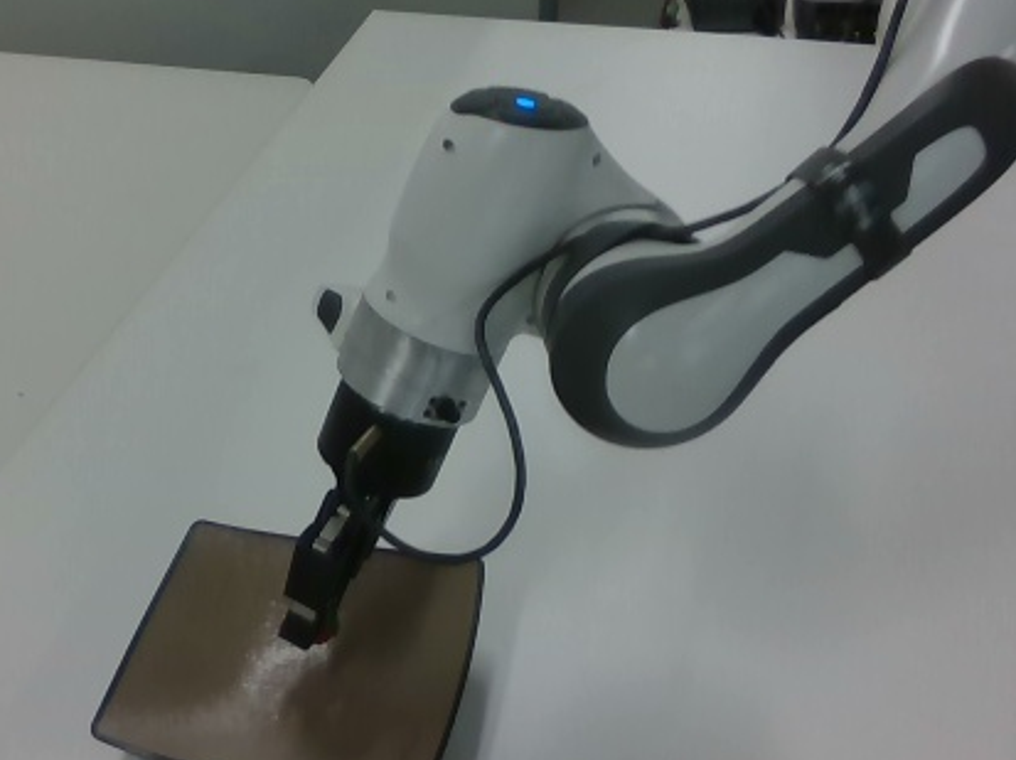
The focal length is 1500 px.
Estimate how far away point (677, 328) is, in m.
0.711
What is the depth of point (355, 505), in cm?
85.9
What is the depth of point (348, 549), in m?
0.884
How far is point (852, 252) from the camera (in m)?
0.713
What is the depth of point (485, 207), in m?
0.768
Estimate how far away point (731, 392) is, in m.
0.733
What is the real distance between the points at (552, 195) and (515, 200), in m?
0.022
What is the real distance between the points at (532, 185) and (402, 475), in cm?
18.4
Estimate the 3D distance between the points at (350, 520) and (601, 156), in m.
0.245
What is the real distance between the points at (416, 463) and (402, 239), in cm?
13.2
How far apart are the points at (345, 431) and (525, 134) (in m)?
0.198
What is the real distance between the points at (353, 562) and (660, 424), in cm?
22.8
